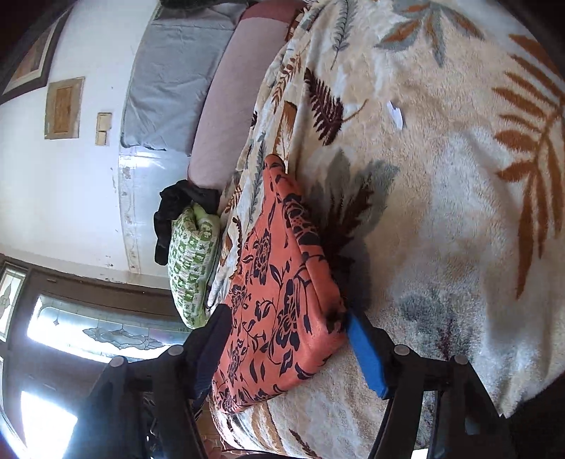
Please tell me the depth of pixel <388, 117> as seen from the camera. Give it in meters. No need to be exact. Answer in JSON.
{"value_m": 0.14}

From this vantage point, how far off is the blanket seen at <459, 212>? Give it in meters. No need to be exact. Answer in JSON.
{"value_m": 0.09}

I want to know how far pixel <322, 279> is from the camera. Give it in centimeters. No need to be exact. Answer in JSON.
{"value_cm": 13}

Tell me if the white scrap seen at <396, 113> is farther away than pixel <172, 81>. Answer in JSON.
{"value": false}

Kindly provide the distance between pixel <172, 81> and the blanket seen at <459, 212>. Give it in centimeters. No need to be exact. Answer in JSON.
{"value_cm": 88}

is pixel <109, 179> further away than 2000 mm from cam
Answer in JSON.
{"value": false}

